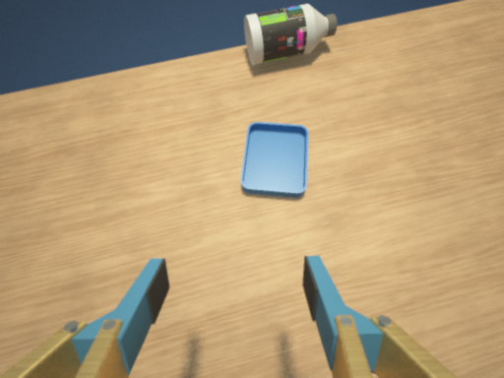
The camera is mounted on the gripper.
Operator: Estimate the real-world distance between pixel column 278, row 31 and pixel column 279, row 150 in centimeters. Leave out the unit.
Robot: 17.5
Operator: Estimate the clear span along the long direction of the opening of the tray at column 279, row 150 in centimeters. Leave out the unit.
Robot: 9.8
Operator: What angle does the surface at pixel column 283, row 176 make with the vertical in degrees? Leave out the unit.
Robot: 90
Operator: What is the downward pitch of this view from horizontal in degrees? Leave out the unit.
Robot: 67
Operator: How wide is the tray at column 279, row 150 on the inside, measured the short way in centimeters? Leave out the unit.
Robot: 7.9
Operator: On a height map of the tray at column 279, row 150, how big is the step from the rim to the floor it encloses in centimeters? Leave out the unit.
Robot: 1.3
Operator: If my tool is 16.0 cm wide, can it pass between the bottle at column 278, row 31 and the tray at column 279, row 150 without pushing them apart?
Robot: no
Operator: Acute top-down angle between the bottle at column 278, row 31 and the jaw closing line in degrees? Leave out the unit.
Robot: 12
